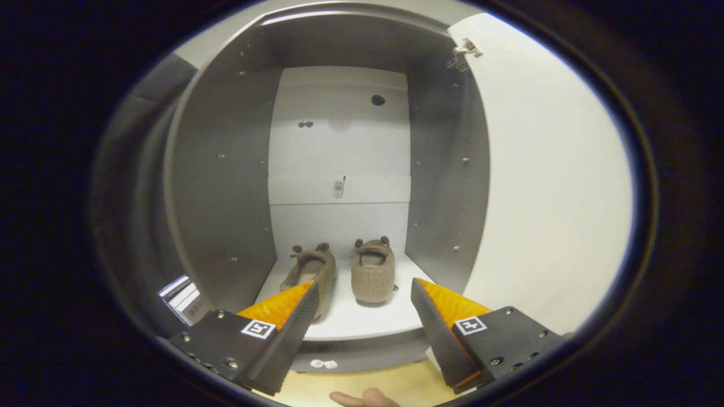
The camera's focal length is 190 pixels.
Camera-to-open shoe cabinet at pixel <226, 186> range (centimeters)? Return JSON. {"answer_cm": 19.8}
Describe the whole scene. A fisheye view looks into an open cabinet with dark grey sides, a pale back and a white door swung open to the right. A pair of fuzzy slippers with small round ears sits on the white surface inside. Two black and orange gripper jaws reach in from the bottom, and a person's fingers show at the lower edge.
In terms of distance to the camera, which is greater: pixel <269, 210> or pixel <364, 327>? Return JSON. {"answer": "pixel <269, 210>"}
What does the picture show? A two-fingered gripper is in front of an open cabinet with a pair of slippers inside.
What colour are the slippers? The slippers are brown.
